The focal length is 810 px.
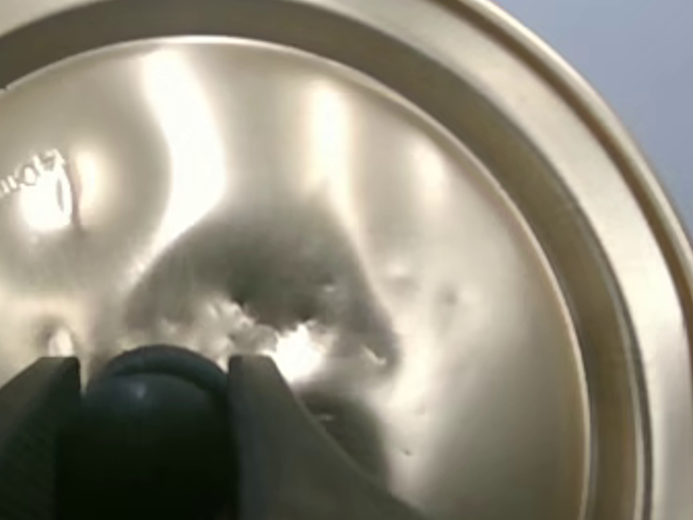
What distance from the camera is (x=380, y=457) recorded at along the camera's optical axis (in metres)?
0.149

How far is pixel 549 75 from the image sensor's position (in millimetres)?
142

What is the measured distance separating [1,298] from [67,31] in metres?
0.051

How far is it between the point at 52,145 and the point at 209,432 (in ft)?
0.210

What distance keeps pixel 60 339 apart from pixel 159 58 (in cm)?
5.5

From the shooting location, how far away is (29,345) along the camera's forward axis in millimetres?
145

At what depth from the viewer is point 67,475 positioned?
0.113m

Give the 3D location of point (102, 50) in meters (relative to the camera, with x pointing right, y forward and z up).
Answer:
(-0.046, 0.146, 0.040)

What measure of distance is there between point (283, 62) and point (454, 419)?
0.072 m

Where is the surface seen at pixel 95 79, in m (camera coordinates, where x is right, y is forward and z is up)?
(-0.047, 0.146, 0.034)

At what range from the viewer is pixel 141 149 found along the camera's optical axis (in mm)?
145

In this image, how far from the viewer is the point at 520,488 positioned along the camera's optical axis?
15.1 centimetres

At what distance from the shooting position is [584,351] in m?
0.151

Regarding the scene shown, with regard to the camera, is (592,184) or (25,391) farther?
(592,184)

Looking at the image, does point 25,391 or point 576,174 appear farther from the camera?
point 576,174

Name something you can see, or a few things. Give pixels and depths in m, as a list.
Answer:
- lid (248, 170): 0.147 m

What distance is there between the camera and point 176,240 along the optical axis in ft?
0.477

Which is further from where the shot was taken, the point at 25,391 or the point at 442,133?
the point at 442,133
